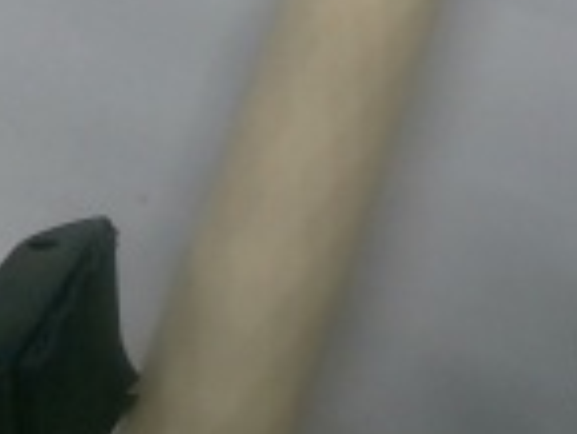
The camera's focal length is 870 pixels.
<question>is the camera less than 8in away from the brush handle at <284, 232>
(A) No
(B) Yes</question>
<answer>(B)</answer>
<question>Let me know the depth of the surface at <308, 93>.
(A) 10in
(B) 2in
(C) 5in</question>
<answer>(C)</answer>
<question>Estimate how far from the lens the surface at <196, 372> is.
(A) 4in
(B) 10in
(C) 7in
(D) 3in</question>
<answer>(A)</answer>
<question>distance camera the surface at <555, 77>
(A) 3in
(B) 6in
(C) 11in</question>
<answer>(B)</answer>
<question>How much distance separates the camera from the surface at <487, 45>?
(A) 6in
(B) 9in
(C) 4in</question>
<answer>(A)</answer>
